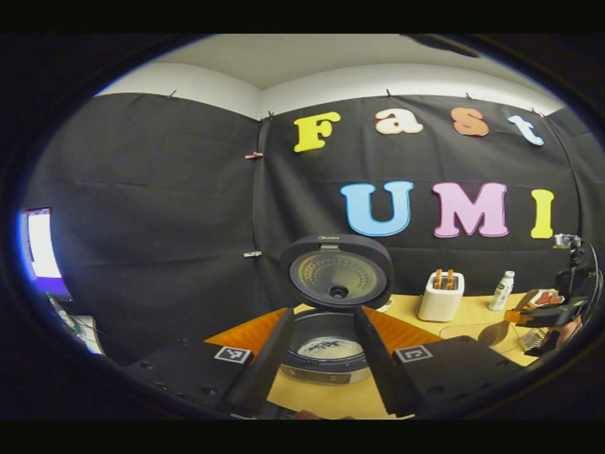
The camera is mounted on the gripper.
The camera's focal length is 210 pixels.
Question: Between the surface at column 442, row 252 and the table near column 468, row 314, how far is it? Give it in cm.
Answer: Approx. 36.1 cm.

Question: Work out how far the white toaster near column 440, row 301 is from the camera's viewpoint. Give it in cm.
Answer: Approx. 49.1 cm.

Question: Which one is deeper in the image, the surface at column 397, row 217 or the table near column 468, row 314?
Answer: The surface at column 397, row 217.

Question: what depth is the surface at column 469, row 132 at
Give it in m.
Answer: Approx. 0.591 m.

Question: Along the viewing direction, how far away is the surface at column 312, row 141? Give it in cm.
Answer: Approx. 101.4 cm.

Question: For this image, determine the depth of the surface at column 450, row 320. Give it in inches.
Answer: Approx. 18.5 in.

